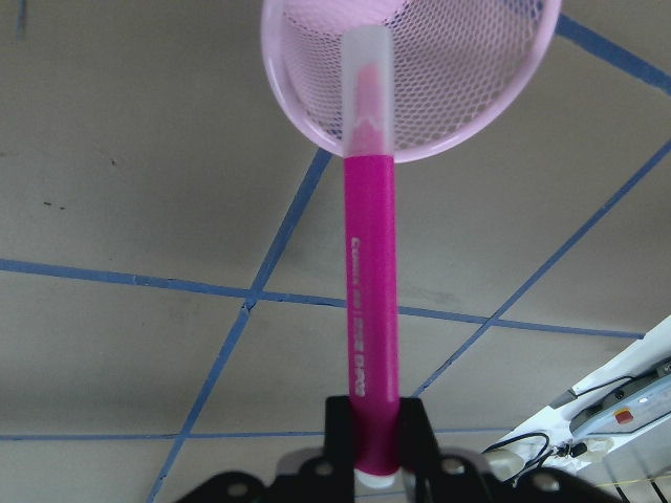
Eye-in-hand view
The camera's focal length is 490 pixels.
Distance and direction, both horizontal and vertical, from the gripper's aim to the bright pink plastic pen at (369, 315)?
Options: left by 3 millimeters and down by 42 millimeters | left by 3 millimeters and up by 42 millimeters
left by 3 millimeters and up by 42 millimeters
